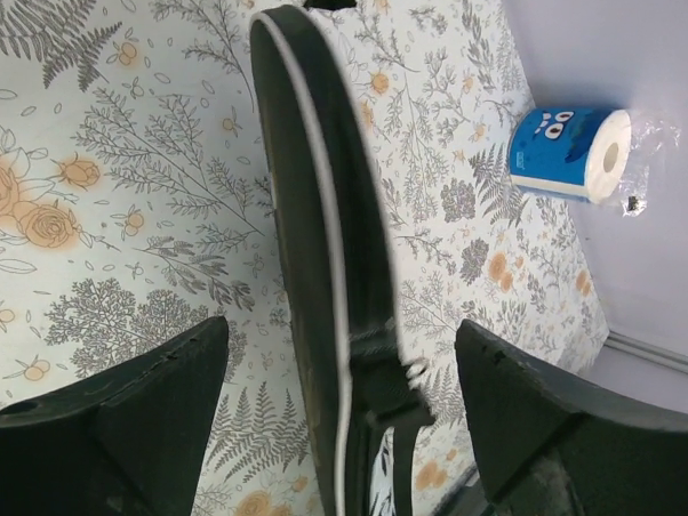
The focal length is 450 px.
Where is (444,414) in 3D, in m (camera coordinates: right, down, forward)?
(0.140, 0.221, 0.619)

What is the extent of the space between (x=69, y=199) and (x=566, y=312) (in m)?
0.786

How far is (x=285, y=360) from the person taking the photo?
420 mm

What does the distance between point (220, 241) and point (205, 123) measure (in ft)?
0.292

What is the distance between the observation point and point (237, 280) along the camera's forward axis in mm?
370

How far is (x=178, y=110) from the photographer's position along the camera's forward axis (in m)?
0.312

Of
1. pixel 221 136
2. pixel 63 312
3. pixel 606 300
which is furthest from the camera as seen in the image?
pixel 606 300

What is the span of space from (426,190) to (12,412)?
0.453 metres

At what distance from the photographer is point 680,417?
73 millimetres

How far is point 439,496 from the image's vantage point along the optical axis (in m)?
0.665

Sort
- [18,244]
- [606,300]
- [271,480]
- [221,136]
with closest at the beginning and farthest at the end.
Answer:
1. [18,244]
2. [221,136]
3. [271,480]
4. [606,300]

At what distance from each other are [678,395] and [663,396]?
2.5cm

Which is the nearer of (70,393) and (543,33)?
(70,393)

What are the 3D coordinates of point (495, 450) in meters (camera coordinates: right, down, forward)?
(0.037, 0.047, 0.106)

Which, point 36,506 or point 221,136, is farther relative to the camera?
point 221,136

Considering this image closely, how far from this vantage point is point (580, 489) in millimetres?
68

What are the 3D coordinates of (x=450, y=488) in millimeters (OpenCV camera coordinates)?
(166, 358, 680)

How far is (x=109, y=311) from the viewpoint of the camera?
1.024 feet

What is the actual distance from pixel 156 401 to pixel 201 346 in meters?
0.029

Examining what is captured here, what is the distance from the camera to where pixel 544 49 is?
52.6 centimetres

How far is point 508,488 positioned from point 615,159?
0.555 metres

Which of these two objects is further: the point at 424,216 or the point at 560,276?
the point at 560,276

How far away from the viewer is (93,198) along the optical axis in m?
0.291
